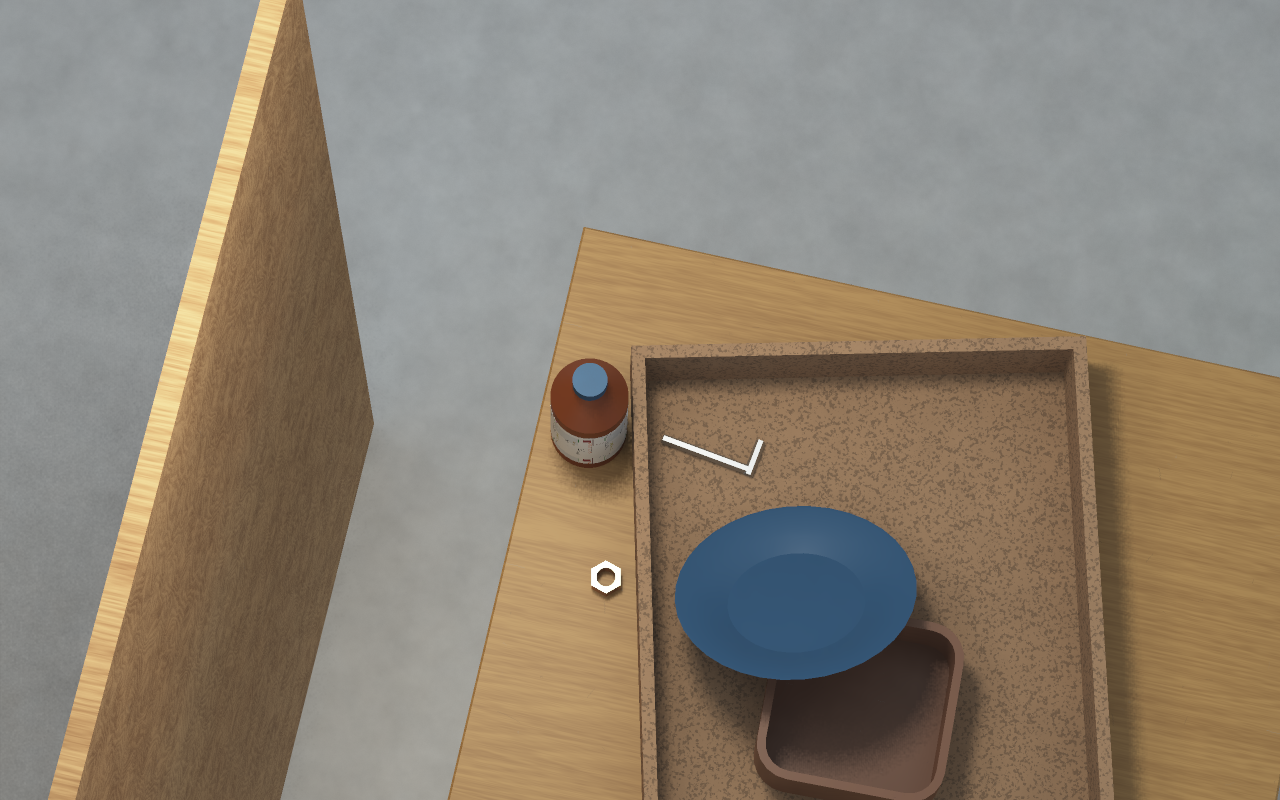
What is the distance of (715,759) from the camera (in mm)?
3472

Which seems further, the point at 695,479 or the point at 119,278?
the point at 119,278

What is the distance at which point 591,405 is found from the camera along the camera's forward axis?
11.199ft

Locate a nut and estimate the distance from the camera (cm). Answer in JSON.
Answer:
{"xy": [603, 568], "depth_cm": 350.8}

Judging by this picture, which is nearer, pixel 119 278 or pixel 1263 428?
pixel 1263 428

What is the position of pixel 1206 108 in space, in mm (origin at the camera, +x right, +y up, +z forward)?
(652, 336, 4597)

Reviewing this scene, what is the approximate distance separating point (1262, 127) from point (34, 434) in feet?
4.734

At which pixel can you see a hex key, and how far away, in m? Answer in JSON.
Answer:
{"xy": [719, 458], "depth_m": 3.539}

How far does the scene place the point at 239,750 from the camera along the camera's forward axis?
390.2 centimetres

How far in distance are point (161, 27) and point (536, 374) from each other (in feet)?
1.971

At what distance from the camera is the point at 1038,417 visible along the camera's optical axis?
11.688 ft

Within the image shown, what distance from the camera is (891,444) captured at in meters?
3.553

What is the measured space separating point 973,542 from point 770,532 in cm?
18.4

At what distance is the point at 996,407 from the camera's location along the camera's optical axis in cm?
356.4

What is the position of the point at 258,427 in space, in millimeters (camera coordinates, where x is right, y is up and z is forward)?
(-338, -24, 3534)

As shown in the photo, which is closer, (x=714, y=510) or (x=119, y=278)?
(x=714, y=510)

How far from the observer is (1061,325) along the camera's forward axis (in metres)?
4.521

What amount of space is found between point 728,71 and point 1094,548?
128.3cm

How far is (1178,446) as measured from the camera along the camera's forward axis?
356.1 centimetres
